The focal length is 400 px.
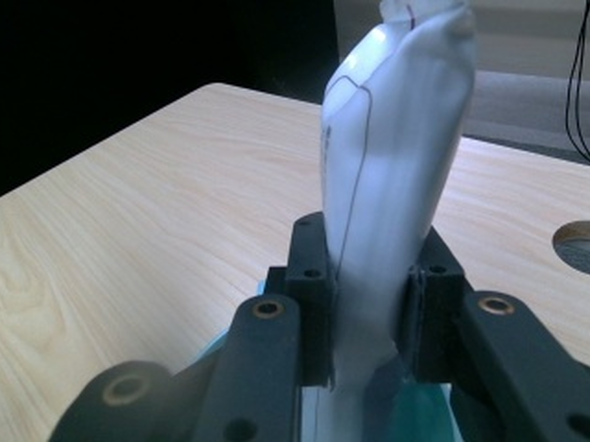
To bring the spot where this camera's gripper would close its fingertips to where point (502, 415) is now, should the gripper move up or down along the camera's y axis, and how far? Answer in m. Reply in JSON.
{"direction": "down", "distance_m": 0.020}

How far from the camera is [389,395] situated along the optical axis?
8.7cm

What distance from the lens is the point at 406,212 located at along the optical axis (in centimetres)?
7.4

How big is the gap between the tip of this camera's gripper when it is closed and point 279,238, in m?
0.215

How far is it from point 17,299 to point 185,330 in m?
0.171

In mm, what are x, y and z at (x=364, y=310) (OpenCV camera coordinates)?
(14, 18, 82)

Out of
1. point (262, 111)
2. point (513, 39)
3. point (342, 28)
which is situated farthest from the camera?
point (342, 28)

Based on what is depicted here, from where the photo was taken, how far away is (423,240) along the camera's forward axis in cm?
7.9

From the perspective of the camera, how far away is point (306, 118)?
1.531 feet

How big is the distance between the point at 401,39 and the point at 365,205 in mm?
29

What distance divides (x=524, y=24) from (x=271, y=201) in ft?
4.023

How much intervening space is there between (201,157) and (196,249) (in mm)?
152

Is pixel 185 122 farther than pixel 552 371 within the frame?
Yes

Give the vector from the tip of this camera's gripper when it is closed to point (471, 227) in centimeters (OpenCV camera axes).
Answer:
(11.1, -0.2, 17.0)

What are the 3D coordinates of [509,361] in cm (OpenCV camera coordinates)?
(3.1, 2.0, 5.5)

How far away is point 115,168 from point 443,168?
483 mm

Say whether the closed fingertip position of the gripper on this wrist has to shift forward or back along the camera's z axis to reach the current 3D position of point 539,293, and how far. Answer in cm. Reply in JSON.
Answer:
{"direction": "forward", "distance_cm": 11.8}

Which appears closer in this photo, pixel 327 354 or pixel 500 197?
pixel 327 354

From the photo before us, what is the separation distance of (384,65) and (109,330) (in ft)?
0.952

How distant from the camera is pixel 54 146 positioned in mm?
1091

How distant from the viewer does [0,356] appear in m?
0.302

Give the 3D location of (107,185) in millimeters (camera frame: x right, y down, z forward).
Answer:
(-208, -40, 461)

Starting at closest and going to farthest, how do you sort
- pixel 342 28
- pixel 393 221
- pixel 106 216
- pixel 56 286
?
1. pixel 393 221
2. pixel 56 286
3. pixel 106 216
4. pixel 342 28

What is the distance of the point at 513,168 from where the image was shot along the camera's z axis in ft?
1.045

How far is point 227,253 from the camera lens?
32.5 centimetres

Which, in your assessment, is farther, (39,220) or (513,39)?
(513,39)

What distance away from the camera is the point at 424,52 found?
2.46 inches
